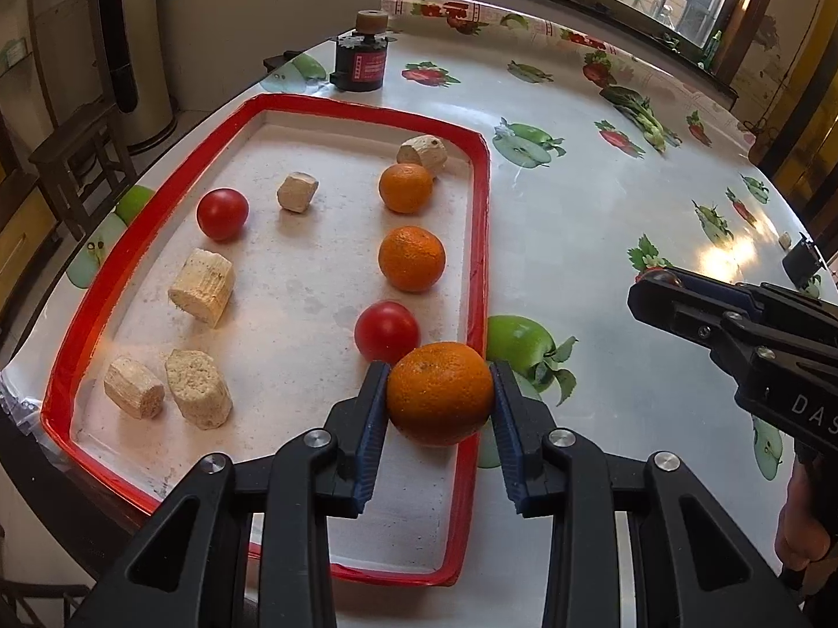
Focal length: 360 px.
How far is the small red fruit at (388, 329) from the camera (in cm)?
16.6
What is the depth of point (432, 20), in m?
0.506
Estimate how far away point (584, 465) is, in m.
0.066
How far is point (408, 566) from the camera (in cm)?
11.5
